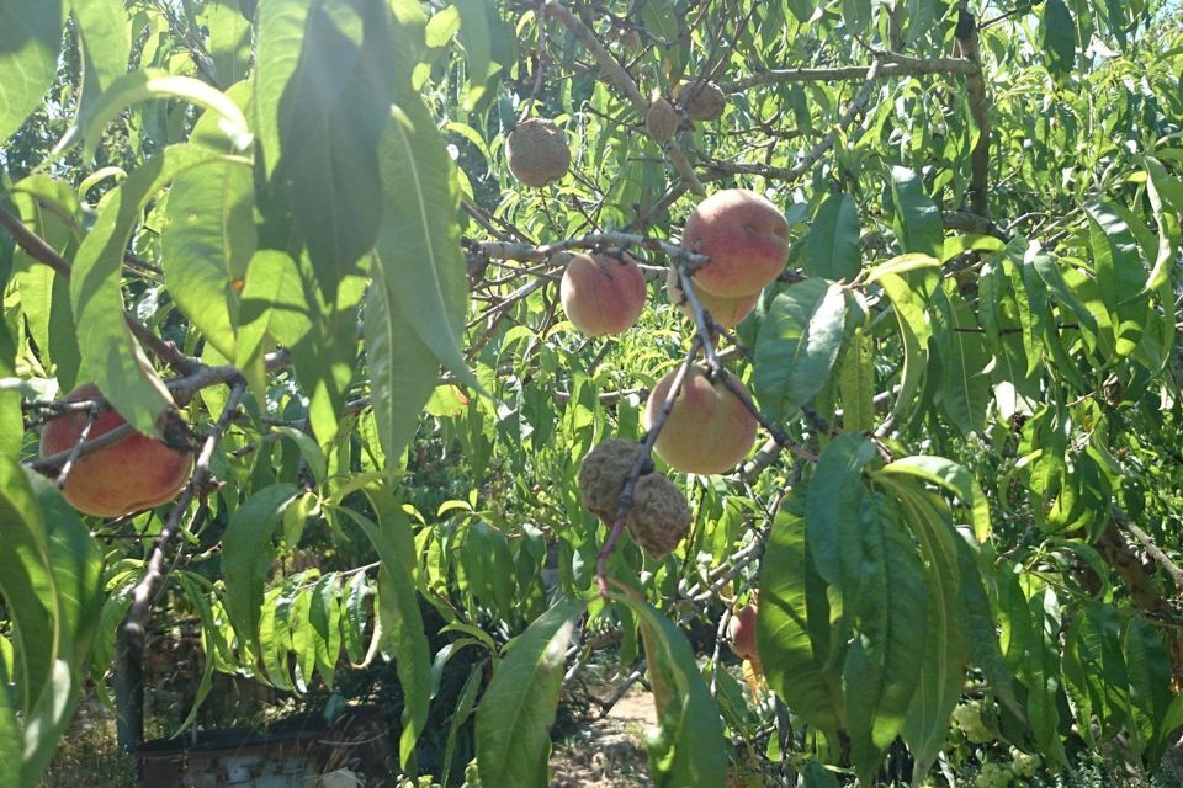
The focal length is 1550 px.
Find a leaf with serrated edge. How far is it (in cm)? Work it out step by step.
Position in the image: (107, 293)
Edge pixels: (120, 414), (142, 165)
Size in the image = sqrt((142 - 120)^2 + (414 - 165)^2) = 250 px
Actual size: about 8.5 cm
Depth = focal length * actual size / size in the image = 1550 * 8.5 / 250 = 52.7 cm
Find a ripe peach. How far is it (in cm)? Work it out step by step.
Position in the image: (115, 463)
Edge pixels: (44, 427), (175, 496)
Size in the image = sqrt((175 - 44)^2 + (496 - 427)^2) = 148 px
Actual size: about 7.3 cm
Depth = focal length * actual size / size in the image = 1550 * 7.3 / 148 = 76.5 cm
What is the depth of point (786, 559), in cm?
63.3
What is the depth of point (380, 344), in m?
0.524
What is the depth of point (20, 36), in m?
0.529
